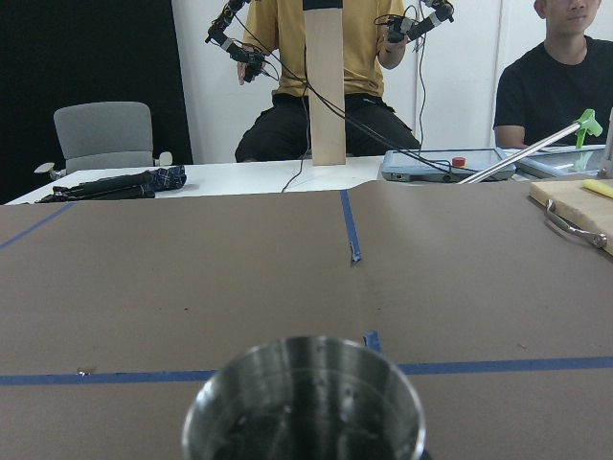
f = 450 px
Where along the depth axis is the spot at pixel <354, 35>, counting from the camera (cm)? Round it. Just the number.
155
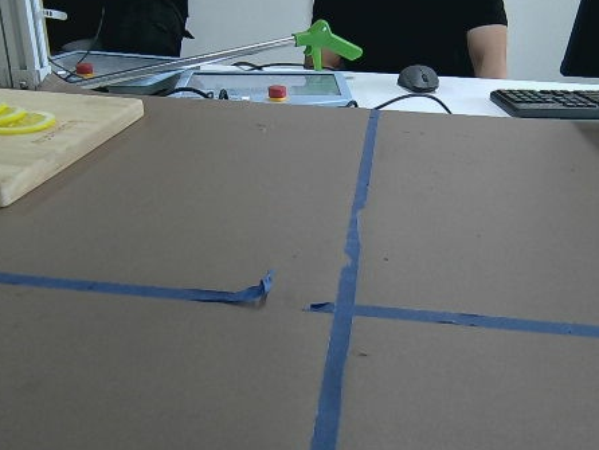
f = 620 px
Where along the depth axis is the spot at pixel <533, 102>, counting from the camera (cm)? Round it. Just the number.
107
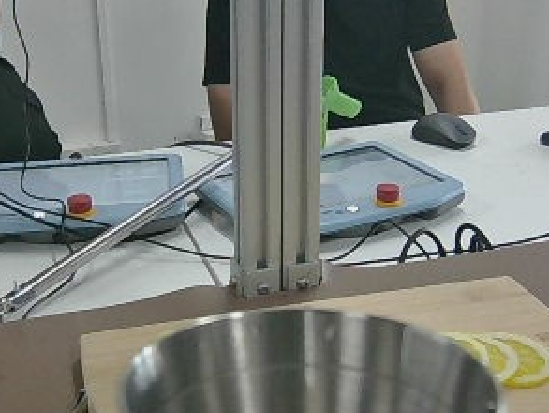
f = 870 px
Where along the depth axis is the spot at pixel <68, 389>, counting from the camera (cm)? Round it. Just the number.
56
